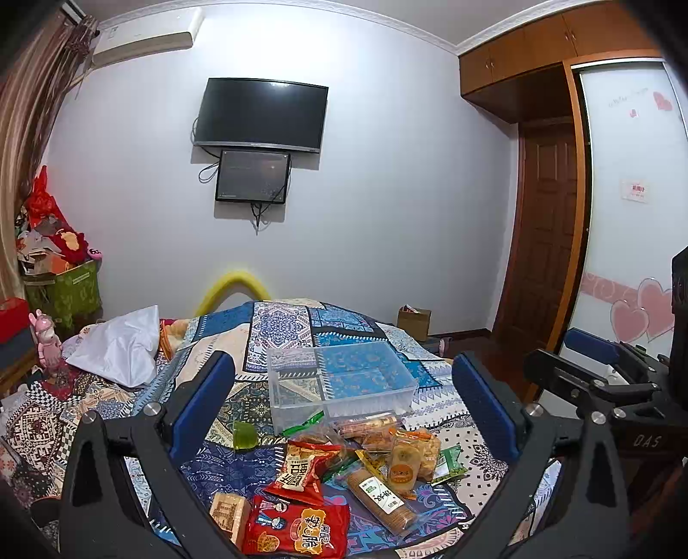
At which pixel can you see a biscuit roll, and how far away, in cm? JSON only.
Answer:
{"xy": [379, 495], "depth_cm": 23.2}

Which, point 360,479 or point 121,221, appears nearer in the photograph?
point 360,479

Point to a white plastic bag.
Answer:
(121, 348)

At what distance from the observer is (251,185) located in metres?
1.290

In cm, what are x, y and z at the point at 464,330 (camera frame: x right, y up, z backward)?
(105.6, -46.5, -214.1)

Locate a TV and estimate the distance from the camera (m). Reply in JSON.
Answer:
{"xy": [260, 114], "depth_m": 1.199}

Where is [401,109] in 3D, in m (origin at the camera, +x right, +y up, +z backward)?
(0.381, 1.128, -1.492)

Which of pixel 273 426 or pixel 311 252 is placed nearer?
pixel 273 426

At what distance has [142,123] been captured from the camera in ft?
3.385

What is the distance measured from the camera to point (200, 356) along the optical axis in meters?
0.542

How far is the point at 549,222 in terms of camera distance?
5.144 feet

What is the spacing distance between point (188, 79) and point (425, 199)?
1768mm

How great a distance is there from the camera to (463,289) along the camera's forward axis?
2.010 meters

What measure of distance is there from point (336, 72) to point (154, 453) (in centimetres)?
184.9

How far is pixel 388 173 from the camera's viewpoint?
1581 millimetres

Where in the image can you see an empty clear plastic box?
[340, 381]

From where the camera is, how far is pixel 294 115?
1.258 m

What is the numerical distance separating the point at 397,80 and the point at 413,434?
76.82 inches

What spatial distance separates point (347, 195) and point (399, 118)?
66.2cm

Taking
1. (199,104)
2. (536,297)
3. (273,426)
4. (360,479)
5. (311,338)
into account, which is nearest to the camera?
(360,479)

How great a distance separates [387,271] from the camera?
1.747 meters

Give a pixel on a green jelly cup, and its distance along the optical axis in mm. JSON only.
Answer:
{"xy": [245, 435], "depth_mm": 332}

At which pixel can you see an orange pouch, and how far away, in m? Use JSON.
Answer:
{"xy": [404, 462], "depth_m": 0.259}
